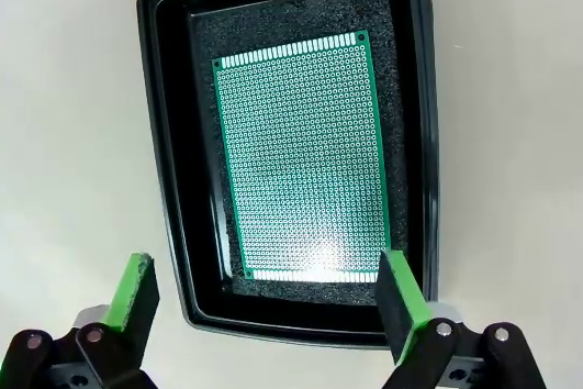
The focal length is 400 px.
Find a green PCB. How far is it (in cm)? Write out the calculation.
Pixel: (298, 102)
Opposite edges: (289, 44), (324, 281)
Apparent size = sqrt((324 - 289)^2 + (281 - 44)^2) = 240 px
Physical size ≈ 12.0 cm
Depth = focal length * physical size / apparent size = 400 * 12.0 / 240 = 20.0 cm
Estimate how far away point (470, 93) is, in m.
0.166
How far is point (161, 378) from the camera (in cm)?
27.8
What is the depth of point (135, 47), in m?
0.230
